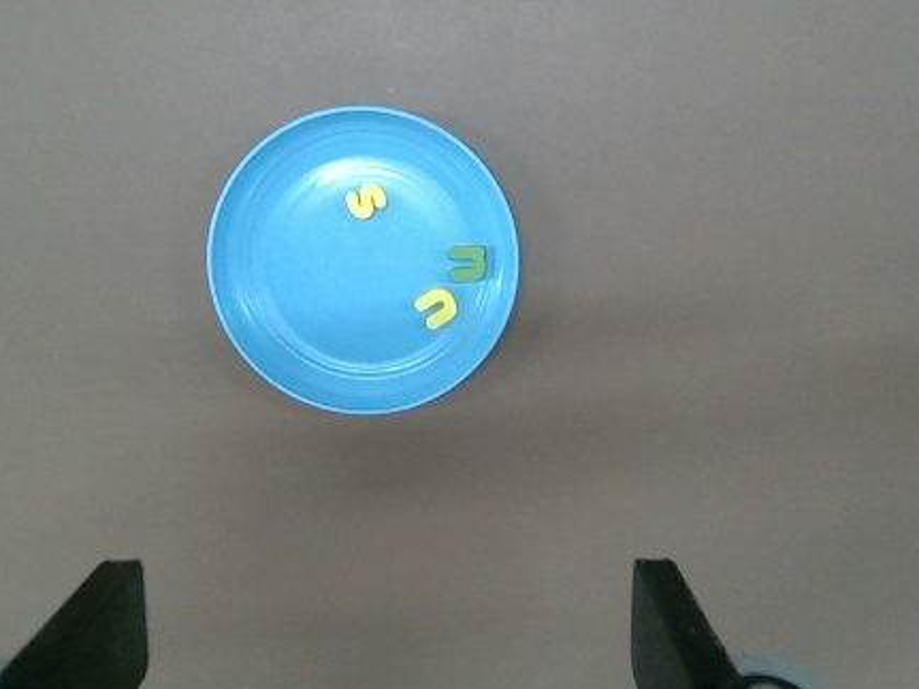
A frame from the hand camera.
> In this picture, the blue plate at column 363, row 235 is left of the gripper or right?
Left.
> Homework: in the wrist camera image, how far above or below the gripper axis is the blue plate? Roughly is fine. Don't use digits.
Up forty-eight millimetres.
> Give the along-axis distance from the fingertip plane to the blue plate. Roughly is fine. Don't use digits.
Three hundred eighty-one millimetres.
